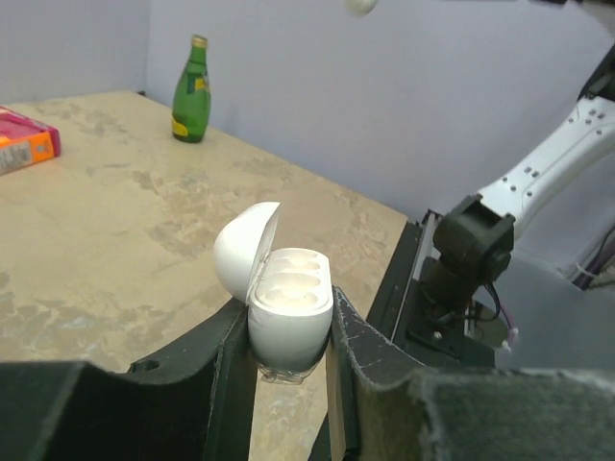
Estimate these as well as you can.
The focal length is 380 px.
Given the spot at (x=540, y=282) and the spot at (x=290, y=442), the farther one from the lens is the spot at (x=540, y=282).
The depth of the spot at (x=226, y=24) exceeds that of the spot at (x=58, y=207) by 306 millimetres.
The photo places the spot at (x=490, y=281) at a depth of 446 millimetres.
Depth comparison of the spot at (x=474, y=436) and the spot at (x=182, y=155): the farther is the spot at (x=182, y=155).
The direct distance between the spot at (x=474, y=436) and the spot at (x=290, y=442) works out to 325 millimetres.
